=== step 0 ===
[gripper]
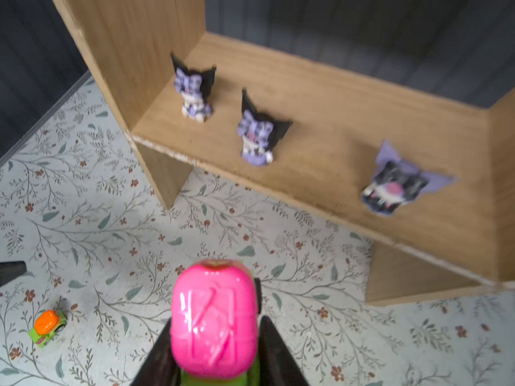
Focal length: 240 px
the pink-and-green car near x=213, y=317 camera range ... 6.5 cm
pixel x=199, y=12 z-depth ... 31.2 cm
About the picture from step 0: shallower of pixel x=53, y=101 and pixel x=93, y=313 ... pixel x=93, y=313
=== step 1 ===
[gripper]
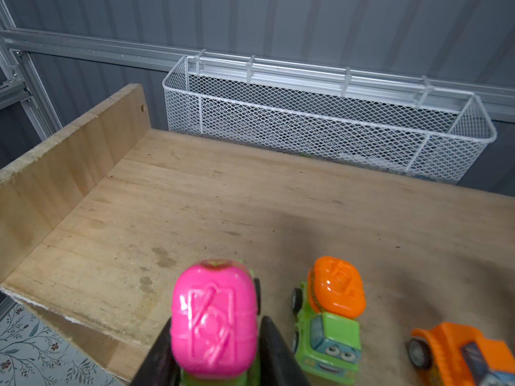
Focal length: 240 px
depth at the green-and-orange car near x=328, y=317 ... 12.1 cm
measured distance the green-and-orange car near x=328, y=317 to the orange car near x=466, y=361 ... 6.2 cm
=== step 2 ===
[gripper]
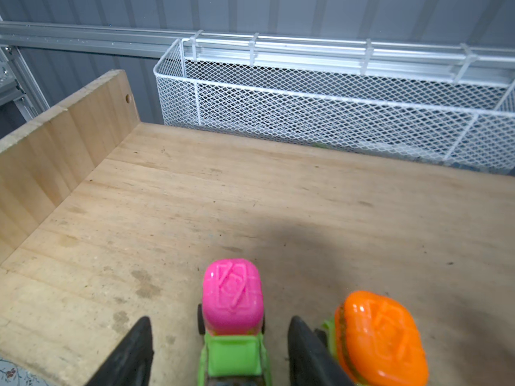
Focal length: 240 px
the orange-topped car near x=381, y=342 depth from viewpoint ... 8.7 cm
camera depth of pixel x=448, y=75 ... 30.9 cm
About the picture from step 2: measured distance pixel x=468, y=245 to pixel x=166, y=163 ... 21.3 cm
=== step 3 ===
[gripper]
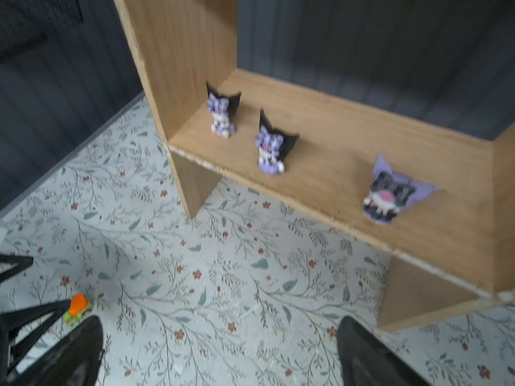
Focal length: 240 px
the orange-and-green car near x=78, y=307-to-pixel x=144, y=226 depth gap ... 12.3 cm
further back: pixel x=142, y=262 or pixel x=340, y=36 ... pixel x=340, y=36
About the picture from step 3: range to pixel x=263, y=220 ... 50.7 cm
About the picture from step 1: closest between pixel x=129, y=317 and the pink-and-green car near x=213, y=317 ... the pink-and-green car near x=213, y=317
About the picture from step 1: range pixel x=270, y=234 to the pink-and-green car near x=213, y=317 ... 12.7 cm
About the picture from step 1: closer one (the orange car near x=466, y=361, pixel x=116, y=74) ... the orange car near x=466, y=361
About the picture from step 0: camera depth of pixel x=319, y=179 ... 25.5 cm
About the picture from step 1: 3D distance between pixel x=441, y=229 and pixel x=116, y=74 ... 55.3 cm
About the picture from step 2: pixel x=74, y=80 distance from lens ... 44.6 cm
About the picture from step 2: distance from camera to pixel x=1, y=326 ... 10.5 cm
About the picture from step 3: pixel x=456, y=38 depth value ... 44.2 cm
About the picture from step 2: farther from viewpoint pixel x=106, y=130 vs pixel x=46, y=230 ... pixel x=106, y=130
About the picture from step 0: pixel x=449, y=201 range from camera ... 26.2 cm
